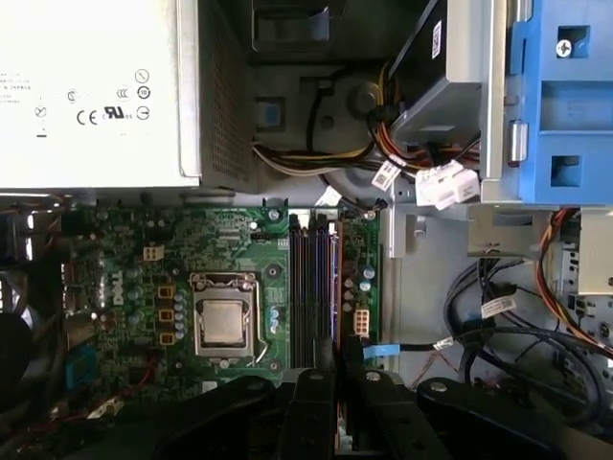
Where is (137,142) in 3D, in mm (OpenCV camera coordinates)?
(-64, -35, 143)

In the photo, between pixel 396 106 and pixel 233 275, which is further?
pixel 233 275

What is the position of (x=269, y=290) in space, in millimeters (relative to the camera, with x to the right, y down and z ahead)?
(-29, 44, 293)

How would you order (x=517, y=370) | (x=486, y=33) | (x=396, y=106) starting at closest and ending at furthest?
(x=486, y=33) → (x=396, y=106) → (x=517, y=370)

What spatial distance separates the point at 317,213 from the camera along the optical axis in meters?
0.287

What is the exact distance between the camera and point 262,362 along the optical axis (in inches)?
11.68

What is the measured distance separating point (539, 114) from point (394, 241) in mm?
171

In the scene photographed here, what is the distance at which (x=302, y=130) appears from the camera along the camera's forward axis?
0.291 m

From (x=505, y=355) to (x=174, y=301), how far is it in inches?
10.58

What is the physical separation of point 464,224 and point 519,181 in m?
0.172

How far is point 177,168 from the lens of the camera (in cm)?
14.3

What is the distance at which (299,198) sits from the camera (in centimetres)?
29.5

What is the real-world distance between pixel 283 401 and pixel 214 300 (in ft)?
0.628

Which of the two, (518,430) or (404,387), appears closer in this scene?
(518,430)

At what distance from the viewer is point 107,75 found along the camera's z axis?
14.1 cm

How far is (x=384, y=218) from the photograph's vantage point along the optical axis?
0.967 ft

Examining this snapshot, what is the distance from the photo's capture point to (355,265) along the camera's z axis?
0.283m

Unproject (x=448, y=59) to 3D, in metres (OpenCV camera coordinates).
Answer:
(0.052, -0.064, 0.138)

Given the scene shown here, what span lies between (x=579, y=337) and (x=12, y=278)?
359 millimetres

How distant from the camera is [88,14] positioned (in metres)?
0.139

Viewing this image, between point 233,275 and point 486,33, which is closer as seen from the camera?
point 486,33

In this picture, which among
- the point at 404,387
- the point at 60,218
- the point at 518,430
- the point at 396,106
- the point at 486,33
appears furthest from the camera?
the point at 60,218

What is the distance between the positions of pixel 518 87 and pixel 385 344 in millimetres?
220
